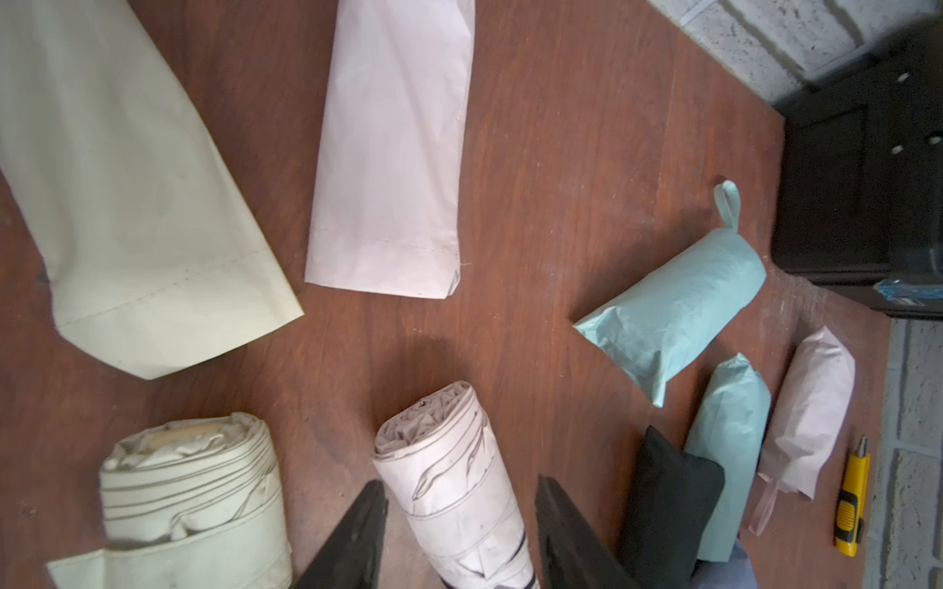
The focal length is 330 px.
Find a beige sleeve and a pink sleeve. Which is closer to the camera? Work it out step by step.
Beige sleeve: pixel (126, 178), depth: about 12.5 cm
Pink sleeve: pixel (392, 152), depth: about 18.0 cm
Depths: 12.5 < 18.0
Answer: beige sleeve
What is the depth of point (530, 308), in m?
0.243
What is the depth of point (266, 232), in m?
0.177
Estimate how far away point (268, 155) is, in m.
0.177
